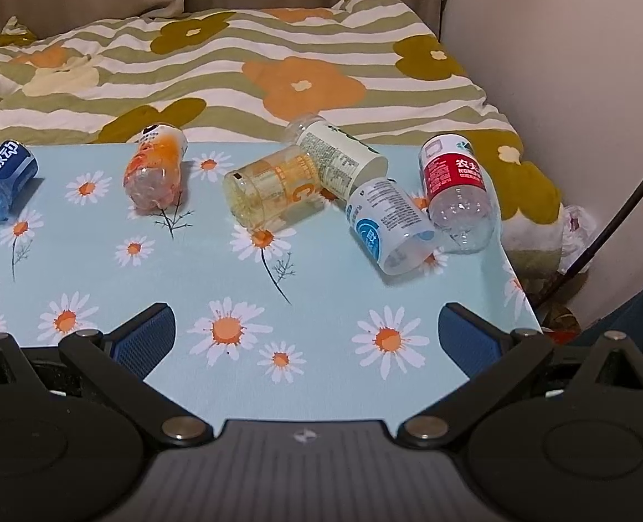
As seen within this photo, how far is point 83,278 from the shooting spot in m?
0.357

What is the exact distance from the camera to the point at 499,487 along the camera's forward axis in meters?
0.046

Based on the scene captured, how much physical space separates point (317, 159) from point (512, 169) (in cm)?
35.7

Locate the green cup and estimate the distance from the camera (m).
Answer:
[336, 156], 0.402 m

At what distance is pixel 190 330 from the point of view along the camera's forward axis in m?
0.338

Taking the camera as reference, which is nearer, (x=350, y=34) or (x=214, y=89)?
(x=214, y=89)

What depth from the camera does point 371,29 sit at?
113.2 cm

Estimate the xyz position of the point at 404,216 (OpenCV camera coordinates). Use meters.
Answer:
(0.072, -0.038, 0.352)

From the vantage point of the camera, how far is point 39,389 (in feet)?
0.196

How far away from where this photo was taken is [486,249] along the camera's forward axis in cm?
39.2

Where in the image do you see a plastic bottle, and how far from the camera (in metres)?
[459, 195], 0.377 metres

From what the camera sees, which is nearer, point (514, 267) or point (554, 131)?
point (514, 267)

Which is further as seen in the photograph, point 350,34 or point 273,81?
point 350,34

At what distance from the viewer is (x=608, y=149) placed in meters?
0.692

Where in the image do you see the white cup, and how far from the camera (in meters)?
(387, 227), 0.351 meters

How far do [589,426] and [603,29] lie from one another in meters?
0.925

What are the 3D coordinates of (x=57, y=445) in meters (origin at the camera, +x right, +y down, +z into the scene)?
(-0.038, 0.029, 0.048)

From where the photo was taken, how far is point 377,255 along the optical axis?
362mm

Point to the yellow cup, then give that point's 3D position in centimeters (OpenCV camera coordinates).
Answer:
(277, 192), at (-4.1, -6.4, 38.1)

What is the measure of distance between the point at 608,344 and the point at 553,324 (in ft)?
2.969

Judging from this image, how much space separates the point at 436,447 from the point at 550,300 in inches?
39.04
